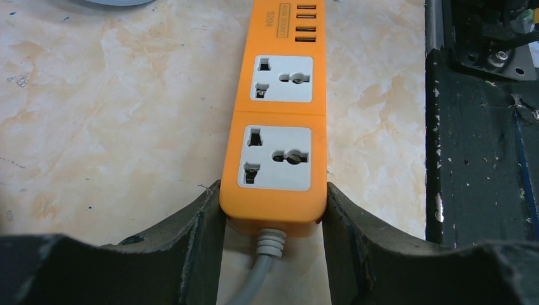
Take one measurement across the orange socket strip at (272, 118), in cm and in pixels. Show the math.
Actual size ~ 4.8 cm
Endpoints: (232, 118), (325, 118)
Size in the image = 325 - 232 = 93 px
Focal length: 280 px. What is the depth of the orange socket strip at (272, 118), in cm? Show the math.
Distance from the camera = focal length * actual size / size in the image = 280 * 4.8 / 93 = 14.5 cm
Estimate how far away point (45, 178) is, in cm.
14.7
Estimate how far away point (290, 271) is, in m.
0.14
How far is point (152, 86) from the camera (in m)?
0.18
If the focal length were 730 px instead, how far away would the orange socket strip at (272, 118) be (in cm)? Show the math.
Distance from the camera = focal length * actual size / size in the image = 730 * 4.8 / 93 = 37.7 cm
